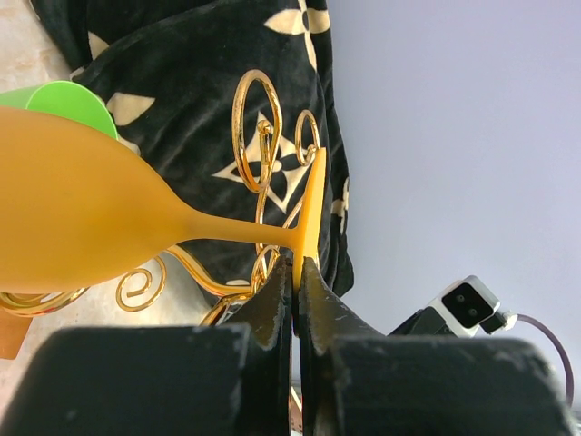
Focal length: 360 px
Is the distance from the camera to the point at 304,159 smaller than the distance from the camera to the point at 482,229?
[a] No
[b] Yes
b
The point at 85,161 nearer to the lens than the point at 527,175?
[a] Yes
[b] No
a
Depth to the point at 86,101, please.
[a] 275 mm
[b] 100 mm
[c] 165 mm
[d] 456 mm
a
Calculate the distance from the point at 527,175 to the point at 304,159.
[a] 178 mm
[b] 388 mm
b
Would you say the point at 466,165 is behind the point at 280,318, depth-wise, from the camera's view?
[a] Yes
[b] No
a
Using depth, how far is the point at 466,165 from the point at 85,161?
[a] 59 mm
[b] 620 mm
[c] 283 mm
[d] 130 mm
b
